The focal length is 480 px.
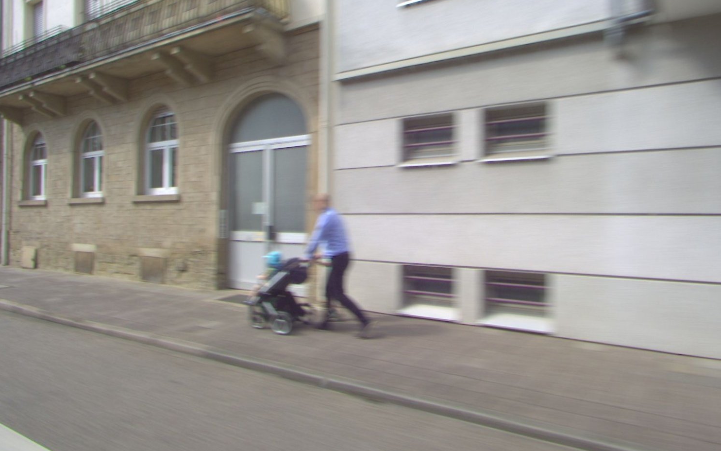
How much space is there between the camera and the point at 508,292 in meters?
6.17

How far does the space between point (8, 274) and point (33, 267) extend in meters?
1.28

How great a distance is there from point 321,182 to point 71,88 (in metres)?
8.25

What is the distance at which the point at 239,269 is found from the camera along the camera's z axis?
9444 mm

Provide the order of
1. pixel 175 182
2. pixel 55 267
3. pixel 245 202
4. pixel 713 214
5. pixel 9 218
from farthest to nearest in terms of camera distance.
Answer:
pixel 9 218 > pixel 55 267 > pixel 175 182 > pixel 245 202 > pixel 713 214

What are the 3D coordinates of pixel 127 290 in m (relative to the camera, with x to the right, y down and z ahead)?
(-4.63, 1.23, 9.95)

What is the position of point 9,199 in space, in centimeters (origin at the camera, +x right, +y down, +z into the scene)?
(-1047, -78, 1512)

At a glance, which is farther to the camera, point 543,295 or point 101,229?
point 101,229

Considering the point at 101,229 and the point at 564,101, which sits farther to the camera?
the point at 101,229

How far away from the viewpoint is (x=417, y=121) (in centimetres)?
696

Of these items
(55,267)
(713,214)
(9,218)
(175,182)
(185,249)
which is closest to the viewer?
(713,214)

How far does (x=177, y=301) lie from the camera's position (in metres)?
8.71

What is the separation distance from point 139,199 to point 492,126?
8168 mm

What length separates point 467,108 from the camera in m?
6.30

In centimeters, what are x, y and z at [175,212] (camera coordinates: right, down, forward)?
(-383, -27, 1026)

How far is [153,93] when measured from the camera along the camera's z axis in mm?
10722

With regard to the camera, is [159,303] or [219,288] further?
[219,288]

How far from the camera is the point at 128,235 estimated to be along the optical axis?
37.0 feet

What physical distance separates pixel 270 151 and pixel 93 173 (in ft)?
23.2

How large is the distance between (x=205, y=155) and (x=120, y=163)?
317 cm

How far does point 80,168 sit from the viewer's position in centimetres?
1305

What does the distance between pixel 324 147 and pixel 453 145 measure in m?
2.22

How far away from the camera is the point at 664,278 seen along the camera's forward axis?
197 inches
